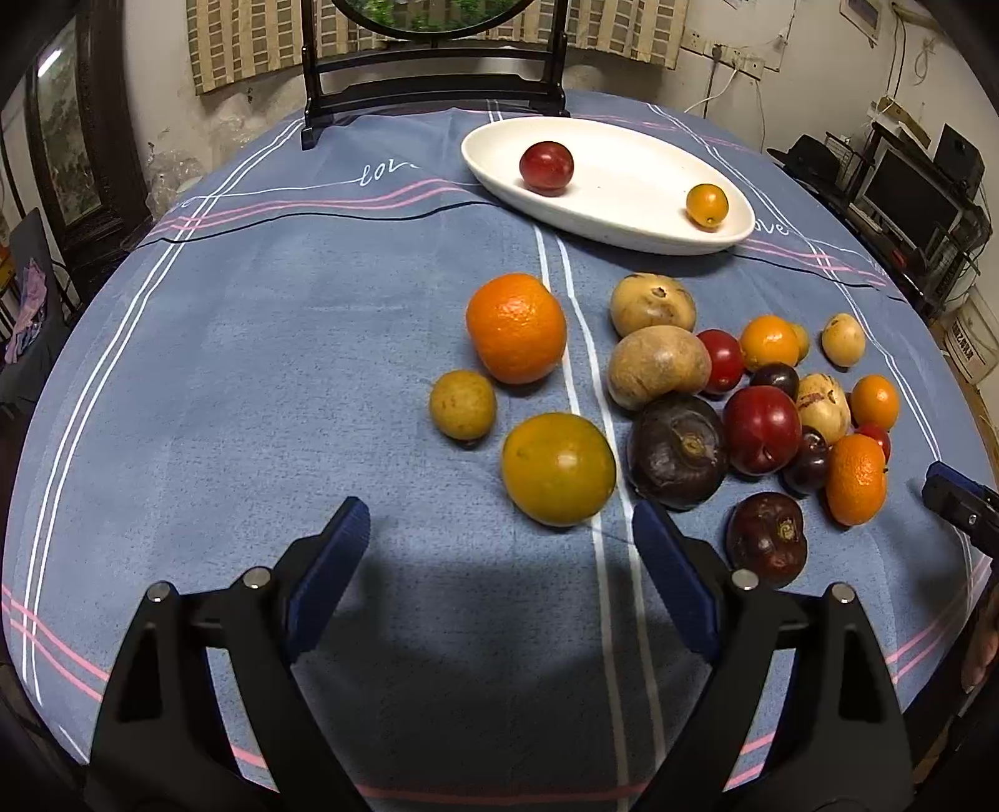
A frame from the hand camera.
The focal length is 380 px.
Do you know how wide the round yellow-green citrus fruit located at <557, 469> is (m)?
0.036 meters, roughly.
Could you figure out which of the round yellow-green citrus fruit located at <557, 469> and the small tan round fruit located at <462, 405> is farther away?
My answer is the small tan round fruit.
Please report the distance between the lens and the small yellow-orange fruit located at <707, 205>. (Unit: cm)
Looks like 24.3 centimeters.
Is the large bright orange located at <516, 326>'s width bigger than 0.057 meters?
Nope
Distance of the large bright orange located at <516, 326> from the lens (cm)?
Maybe 14.2 centimeters.
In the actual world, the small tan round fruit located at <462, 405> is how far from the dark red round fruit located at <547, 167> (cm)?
Best guess: 20.9 centimeters.
